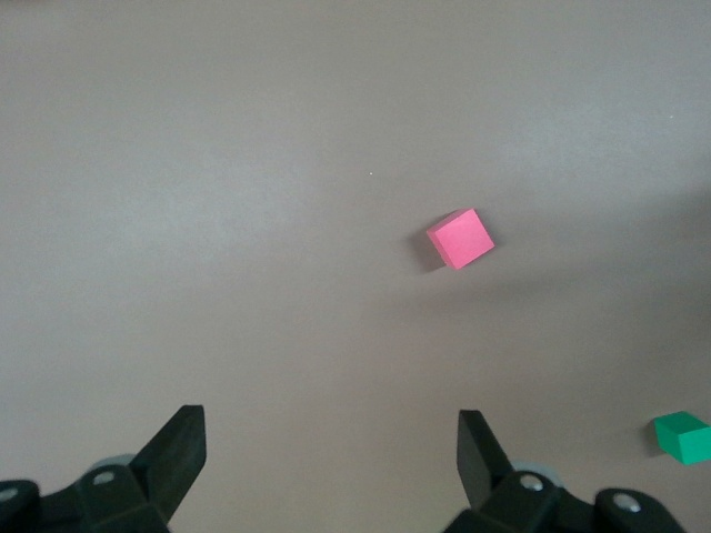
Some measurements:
Looking through the camera, point (233,34) is about 22.9 inches away.
The estimated depth of point (687,207) from the camera is 24.5 inches.
The depth of the green cube located at (683,434) is 24.1 inches.
Relative to the camera, the red cube located at (460,238) sits at a depth of 22.2 inches.
The camera sees point (203,211) at a depth of 24.1 inches.
In the real scene, point (233,34) and point (447,31) are separated by 11.5 inches, point to point.
